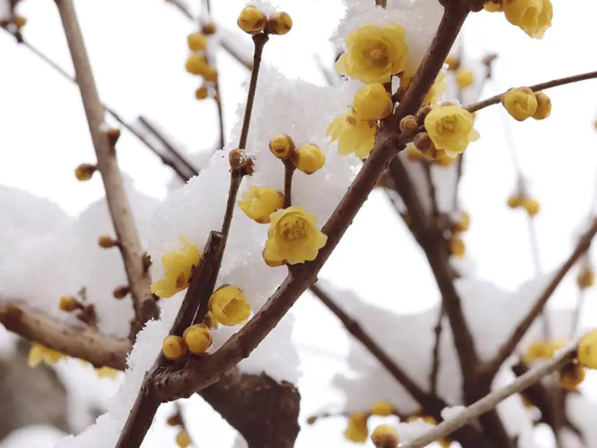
<question>open gripper how much for the yellow flower bud near x=375, y=53 in mm?</question>
<answer>Roughly 23mm.</answer>
<question>the depth at the yellow flower bud near x=375, y=53 in mm?</question>
<answer>Roughly 444mm.</answer>
